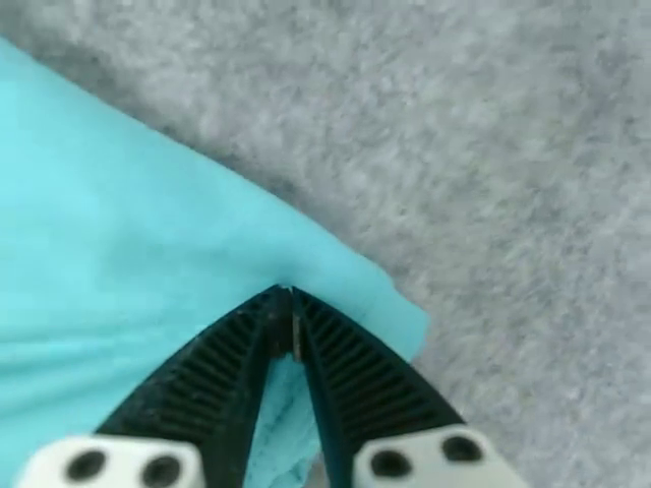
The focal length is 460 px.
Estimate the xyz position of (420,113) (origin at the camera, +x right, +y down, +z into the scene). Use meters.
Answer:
(0.026, -0.033, 0.121)

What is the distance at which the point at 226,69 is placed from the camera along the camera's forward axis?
10.8 cm

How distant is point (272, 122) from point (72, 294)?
0.06 m

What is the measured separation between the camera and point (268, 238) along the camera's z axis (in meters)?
0.12

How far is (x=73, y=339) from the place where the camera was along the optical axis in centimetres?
11.3

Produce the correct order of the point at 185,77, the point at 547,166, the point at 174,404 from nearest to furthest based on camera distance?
the point at 174,404 → the point at 185,77 → the point at 547,166

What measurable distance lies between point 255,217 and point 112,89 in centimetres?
4.3

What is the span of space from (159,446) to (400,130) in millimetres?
90

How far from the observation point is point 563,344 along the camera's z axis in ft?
0.51

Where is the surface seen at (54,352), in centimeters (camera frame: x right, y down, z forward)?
(-6.5, 2.8, 11.3)

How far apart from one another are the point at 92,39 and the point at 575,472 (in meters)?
0.21

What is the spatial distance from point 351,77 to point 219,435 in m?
0.09

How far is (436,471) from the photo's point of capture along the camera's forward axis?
0.237ft

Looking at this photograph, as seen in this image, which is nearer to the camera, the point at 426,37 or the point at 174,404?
the point at 174,404

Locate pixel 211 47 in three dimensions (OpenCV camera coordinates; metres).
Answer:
(-0.025, -0.044, 0.107)

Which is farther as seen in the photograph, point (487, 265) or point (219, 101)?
point (487, 265)

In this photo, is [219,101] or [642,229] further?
[642,229]

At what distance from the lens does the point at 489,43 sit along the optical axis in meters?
0.12

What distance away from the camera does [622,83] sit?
0.428ft

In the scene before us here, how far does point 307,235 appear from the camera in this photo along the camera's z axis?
4.72 inches

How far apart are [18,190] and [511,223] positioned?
0.13m

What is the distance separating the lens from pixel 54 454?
0.07 meters

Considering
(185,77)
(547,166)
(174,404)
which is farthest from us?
(547,166)
